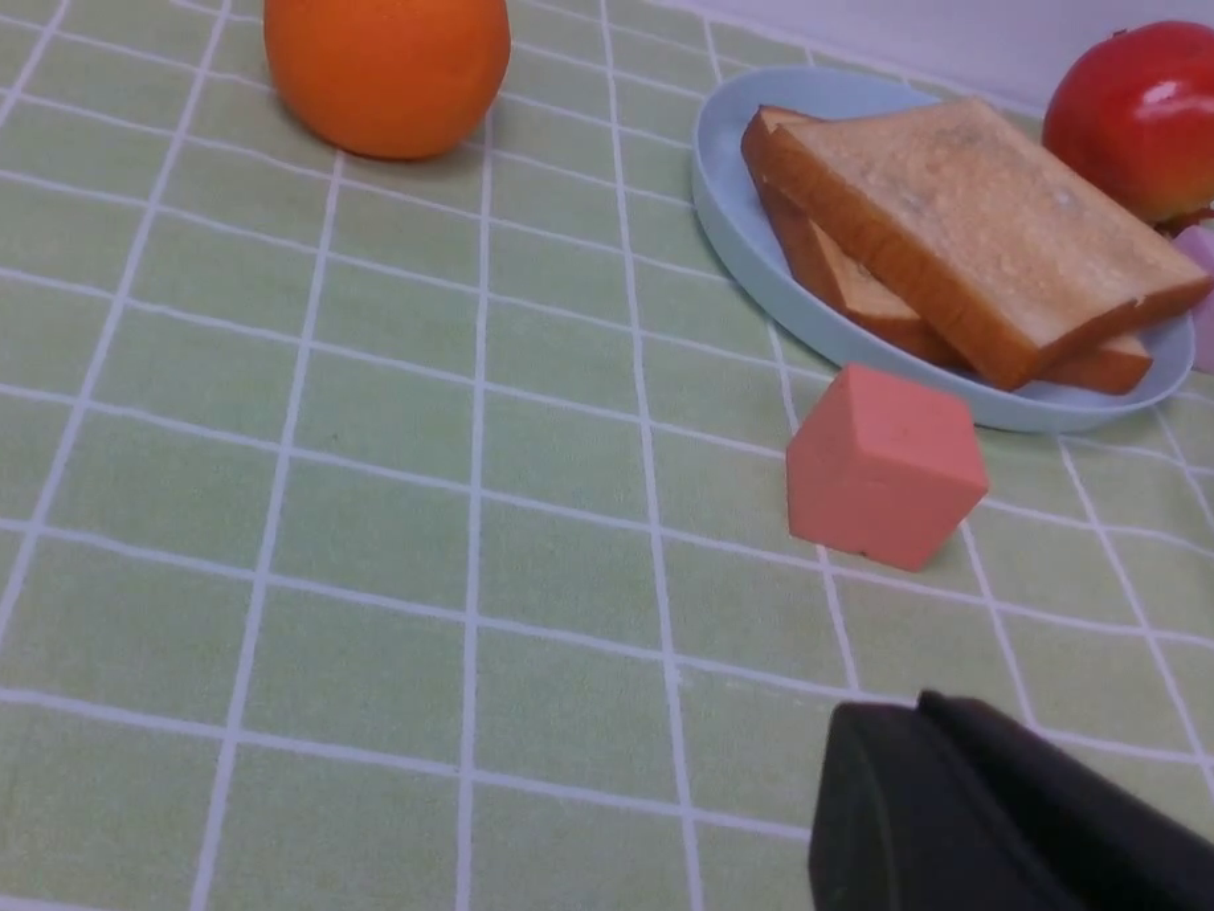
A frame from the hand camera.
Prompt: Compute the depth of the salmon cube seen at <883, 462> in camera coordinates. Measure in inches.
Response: around 12 inches

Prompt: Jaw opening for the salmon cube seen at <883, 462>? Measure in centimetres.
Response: around 5 centimetres

